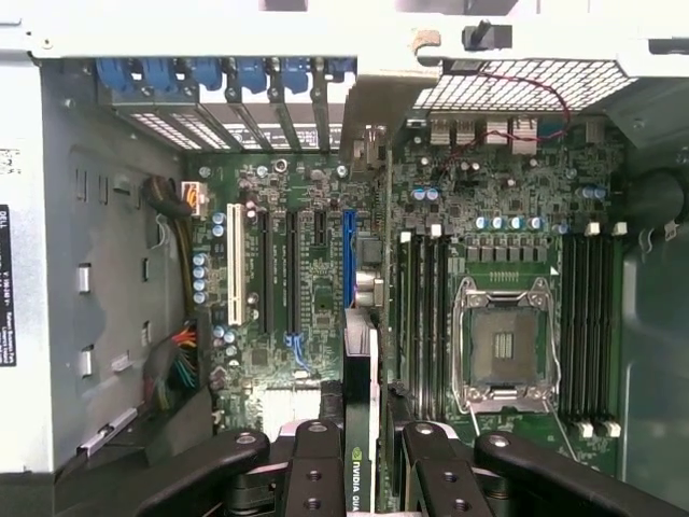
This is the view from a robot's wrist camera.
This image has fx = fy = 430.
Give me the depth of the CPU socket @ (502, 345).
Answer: Its depth is about 31.7 centimeters.
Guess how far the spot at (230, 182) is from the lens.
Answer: It's about 31.1 centimeters away.
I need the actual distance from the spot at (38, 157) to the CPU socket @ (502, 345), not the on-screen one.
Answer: roughly 30.1 centimeters
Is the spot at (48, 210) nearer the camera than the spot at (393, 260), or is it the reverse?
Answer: The spot at (48, 210), I think.
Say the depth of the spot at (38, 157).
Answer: Roughly 16.5 centimeters from the viewpoint.
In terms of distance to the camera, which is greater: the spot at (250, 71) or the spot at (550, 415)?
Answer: My answer is the spot at (550, 415).
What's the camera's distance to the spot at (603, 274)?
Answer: It's roughly 31.4 centimeters from the lens.
